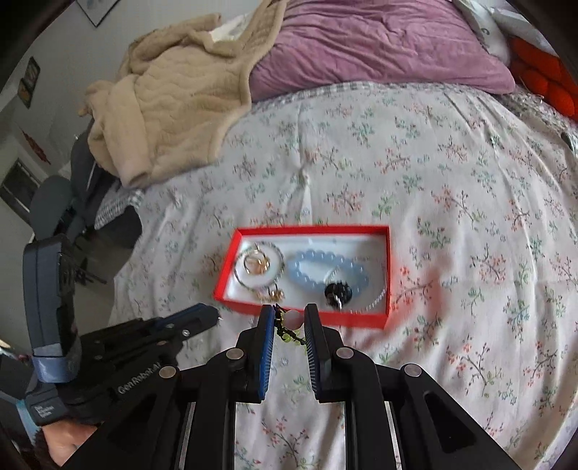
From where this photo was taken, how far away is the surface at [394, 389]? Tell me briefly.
Maybe 2.5 inches.
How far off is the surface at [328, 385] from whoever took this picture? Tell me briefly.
Close to 2.6 inches.
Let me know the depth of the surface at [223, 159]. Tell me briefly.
16.8 inches or so.
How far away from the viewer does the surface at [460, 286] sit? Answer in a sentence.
That's 7.5 inches.
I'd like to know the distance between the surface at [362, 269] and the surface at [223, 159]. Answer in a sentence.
The distance is about 14.5 inches.
